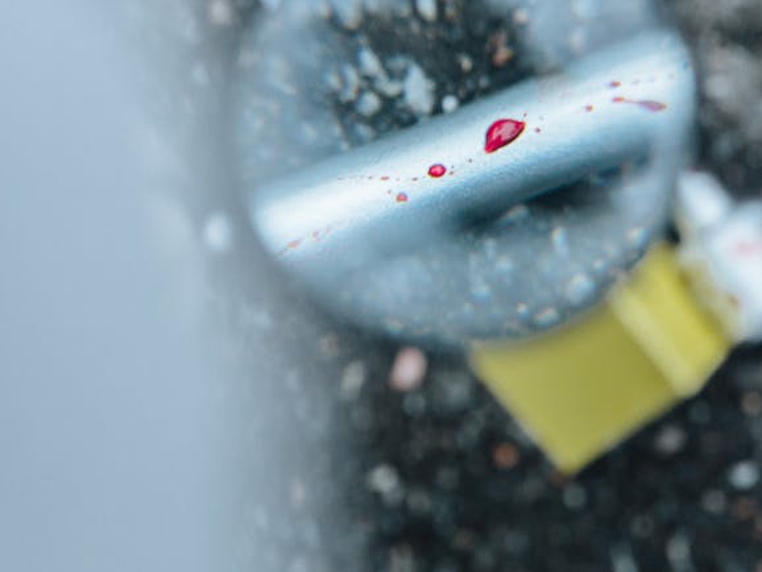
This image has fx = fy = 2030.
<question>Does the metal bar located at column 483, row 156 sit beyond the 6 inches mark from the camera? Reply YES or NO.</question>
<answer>YES</answer>
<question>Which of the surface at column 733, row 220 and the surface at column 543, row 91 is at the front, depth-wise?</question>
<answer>the surface at column 543, row 91</answer>
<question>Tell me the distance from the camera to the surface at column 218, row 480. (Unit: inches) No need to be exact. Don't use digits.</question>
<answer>twelve inches</answer>
